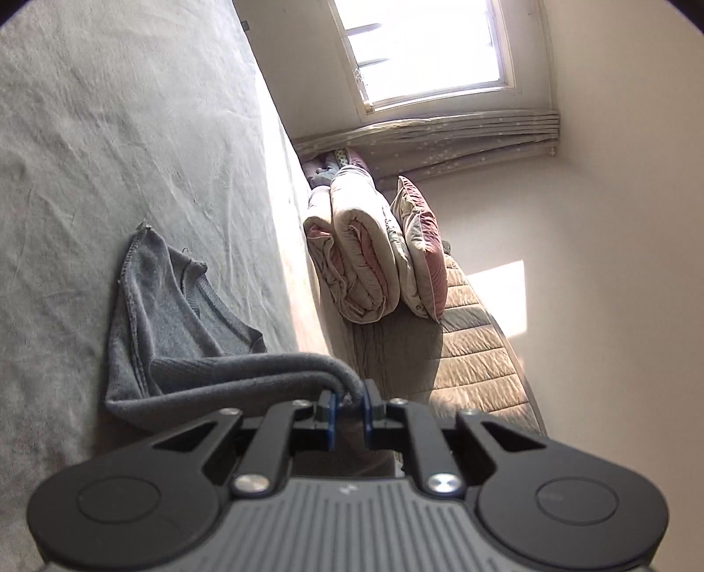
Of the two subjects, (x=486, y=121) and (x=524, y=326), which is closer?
(x=524, y=326)

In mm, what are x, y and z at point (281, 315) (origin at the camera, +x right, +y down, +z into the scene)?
(-128, 10, 646)

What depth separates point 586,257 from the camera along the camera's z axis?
5.131 feet

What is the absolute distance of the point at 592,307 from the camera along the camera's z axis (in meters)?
1.353

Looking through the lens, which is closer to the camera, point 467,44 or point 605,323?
point 605,323

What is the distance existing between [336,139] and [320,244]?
1424 mm

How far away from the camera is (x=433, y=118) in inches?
82.61

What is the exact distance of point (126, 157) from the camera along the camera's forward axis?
258 millimetres

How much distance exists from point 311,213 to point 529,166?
231.5cm

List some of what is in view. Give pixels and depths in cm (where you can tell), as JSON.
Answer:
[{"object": "quilted brown cover", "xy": [475, 352], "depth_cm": 131.1}, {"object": "pale grey bed sheet", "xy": [110, 131], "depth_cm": 23.1}, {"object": "pink pillow", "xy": [432, 253], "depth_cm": 118.7}, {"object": "grey knit sweater", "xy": [175, 317], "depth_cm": 29.0}, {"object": "bright window", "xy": [422, 48]}]

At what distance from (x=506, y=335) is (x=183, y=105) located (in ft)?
4.862

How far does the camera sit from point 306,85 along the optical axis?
1.956 m

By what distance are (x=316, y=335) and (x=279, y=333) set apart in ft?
0.861

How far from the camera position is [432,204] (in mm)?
2322

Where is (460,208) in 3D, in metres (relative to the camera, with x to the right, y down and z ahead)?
(0.819, -0.731, 2.201)

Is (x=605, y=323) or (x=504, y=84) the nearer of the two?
(x=605, y=323)

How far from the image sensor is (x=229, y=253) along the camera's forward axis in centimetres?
47.4

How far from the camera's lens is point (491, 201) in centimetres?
216.3
